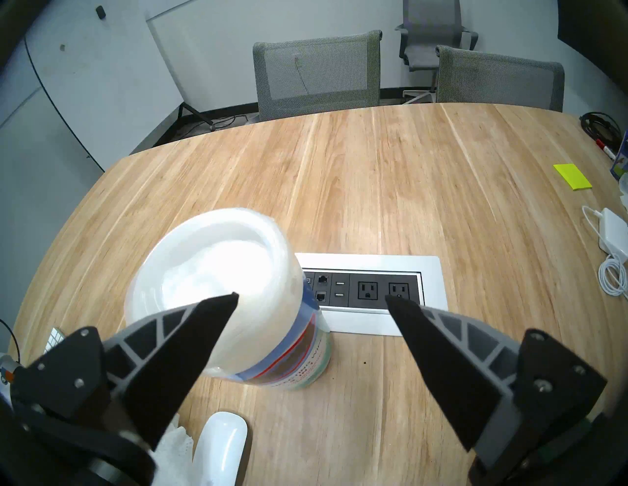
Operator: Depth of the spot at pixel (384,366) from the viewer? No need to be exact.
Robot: ~27 cm
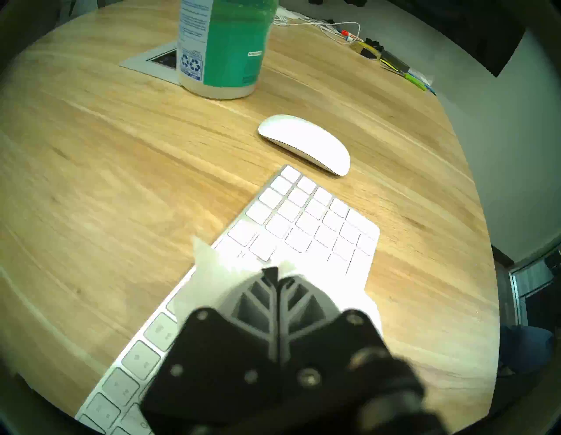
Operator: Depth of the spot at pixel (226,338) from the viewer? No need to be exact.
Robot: ~7 cm
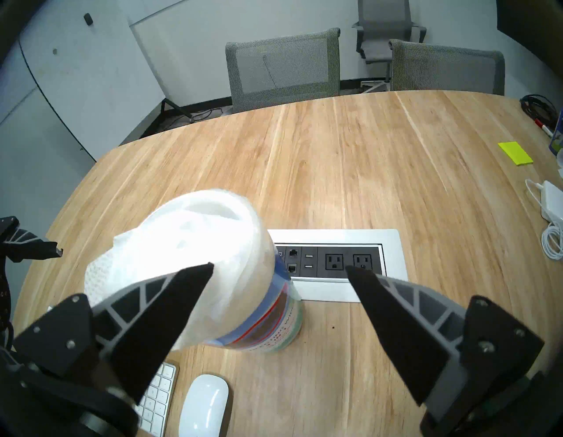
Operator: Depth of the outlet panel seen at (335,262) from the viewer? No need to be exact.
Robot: ~33 cm
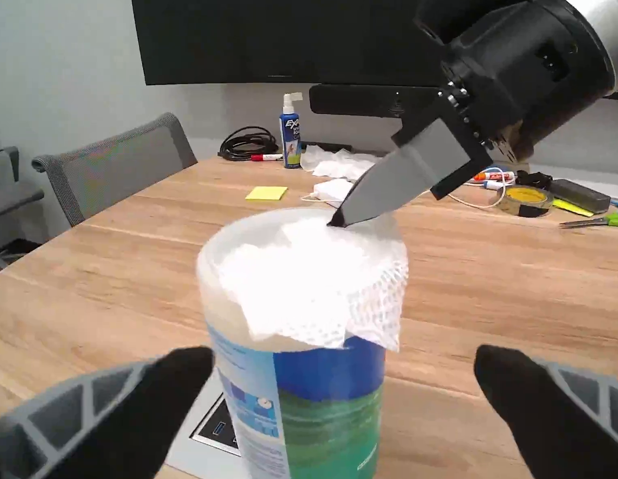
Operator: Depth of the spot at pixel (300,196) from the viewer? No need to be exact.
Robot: ~87 cm
